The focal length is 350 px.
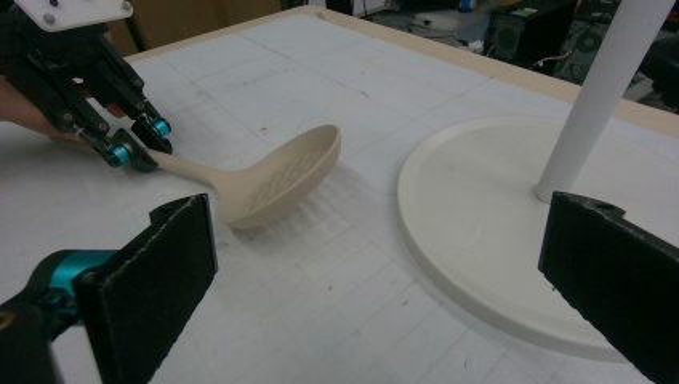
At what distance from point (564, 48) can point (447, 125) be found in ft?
4.976

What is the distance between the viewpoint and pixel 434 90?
1.250 ft

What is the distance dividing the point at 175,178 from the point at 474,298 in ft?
0.828

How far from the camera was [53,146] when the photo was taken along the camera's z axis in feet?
1.163

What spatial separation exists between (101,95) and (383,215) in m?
0.258

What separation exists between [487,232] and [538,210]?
42 mm

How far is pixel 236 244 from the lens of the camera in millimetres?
241

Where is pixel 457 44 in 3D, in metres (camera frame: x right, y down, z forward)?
(0.722, -0.902, 2.117)

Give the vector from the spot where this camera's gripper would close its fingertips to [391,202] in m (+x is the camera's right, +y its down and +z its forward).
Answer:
(0.030, 0.002, 0.147)

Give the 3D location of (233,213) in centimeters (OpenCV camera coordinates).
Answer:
(-7.4, 1.5, 24.4)

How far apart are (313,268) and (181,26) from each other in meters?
1.843

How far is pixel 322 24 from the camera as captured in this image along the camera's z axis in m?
0.574

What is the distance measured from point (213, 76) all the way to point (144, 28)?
1464mm

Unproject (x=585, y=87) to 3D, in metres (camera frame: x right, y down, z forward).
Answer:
(0.132, -0.056, 0.185)

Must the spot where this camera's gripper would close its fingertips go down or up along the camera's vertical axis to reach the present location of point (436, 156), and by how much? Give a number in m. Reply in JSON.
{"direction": "up", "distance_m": 0.035}

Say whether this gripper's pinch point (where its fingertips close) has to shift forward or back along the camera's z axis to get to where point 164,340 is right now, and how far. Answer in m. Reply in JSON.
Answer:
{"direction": "back", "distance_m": 0.046}

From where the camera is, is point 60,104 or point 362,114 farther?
point 362,114

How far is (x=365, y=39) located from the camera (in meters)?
0.511

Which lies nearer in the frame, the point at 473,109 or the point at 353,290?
the point at 353,290

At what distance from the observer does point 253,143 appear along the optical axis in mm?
332

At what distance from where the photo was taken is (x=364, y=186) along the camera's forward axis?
0.901 ft

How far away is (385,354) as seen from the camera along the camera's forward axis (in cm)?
17.8

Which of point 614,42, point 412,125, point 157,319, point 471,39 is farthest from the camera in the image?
point 471,39

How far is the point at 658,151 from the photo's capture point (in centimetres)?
27.7

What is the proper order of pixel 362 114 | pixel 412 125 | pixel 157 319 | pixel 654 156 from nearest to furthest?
pixel 157 319 → pixel 654 156 → pixel 412 125 → pixel 362 114

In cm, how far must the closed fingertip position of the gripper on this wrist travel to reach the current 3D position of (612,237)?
6.3
